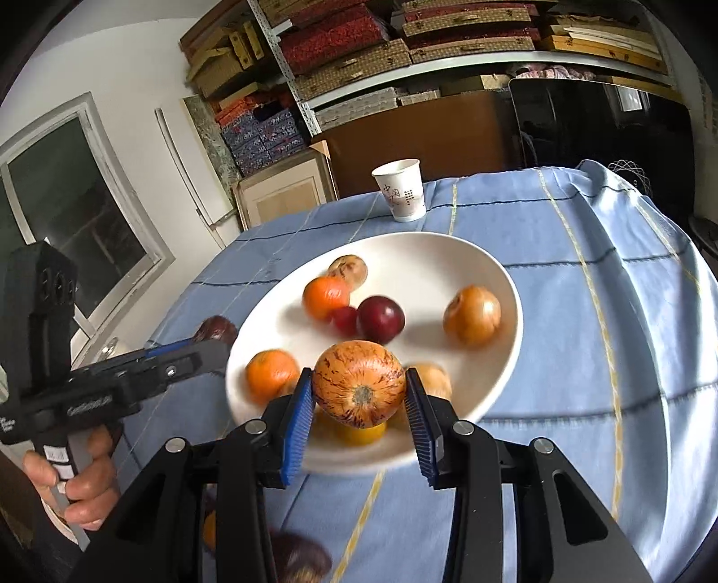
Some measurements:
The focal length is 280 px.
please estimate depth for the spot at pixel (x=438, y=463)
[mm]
Its depth is about 67mm.
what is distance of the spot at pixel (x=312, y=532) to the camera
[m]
0.134m from the camera.
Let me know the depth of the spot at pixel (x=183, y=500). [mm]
45mm.
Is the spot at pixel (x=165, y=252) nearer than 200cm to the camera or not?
Yep.
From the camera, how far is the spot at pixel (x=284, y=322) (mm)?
I'd say 296mm.
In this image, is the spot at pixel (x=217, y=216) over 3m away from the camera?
Nope.
